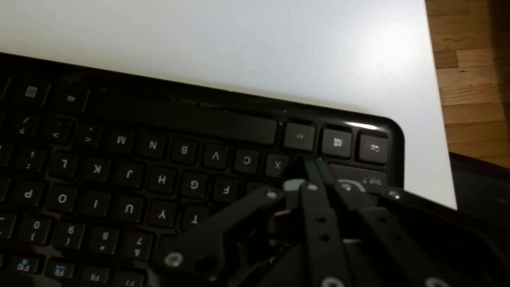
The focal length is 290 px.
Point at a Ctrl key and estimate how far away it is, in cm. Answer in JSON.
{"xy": [373, 148], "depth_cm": 18.2}
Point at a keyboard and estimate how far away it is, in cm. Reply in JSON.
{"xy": [185, 119], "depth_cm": 17.9}
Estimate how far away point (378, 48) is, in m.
0.21
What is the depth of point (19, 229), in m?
0.16
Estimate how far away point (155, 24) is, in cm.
20.5
